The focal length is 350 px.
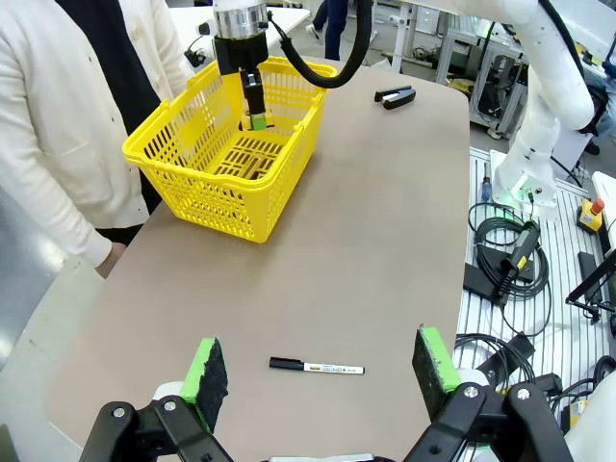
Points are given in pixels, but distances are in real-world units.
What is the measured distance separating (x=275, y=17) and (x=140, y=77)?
1.07m

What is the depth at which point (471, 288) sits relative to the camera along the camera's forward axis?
0.71 metres

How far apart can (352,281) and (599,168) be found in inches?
118.97

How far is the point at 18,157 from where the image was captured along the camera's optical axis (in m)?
0.42

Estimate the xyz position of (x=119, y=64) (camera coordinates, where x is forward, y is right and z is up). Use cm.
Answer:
(52.0, -34.2, 31.1)

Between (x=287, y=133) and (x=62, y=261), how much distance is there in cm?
159.8

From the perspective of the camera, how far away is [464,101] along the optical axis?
916 mm

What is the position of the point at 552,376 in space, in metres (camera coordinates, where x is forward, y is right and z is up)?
(0.545, 0.506, -0.292)

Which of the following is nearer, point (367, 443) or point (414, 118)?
point (367, 443)

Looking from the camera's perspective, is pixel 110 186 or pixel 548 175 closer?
pixel 110 186

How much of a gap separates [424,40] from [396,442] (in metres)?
3.93

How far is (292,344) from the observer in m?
0.50

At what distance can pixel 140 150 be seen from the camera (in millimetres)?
503

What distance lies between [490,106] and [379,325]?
7.672ft

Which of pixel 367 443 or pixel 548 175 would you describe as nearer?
pixel 367 443

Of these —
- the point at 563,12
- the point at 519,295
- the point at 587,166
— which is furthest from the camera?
the point at 587,166

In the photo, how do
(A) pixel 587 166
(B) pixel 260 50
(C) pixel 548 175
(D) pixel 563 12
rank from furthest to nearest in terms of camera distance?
(A) pixel 587 166 → (D) pixel 563 12 → (C) pixel 548 175 → (B) pixel 260 50

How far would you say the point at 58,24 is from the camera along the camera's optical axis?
372 millimetres

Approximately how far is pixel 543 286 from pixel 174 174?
0.82 metres

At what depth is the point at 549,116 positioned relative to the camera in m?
0.68

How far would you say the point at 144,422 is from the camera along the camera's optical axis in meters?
0.09

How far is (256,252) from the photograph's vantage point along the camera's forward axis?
596 millimetres

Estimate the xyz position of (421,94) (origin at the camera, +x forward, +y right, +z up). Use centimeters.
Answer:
(92.2, 33.3, 40.8)
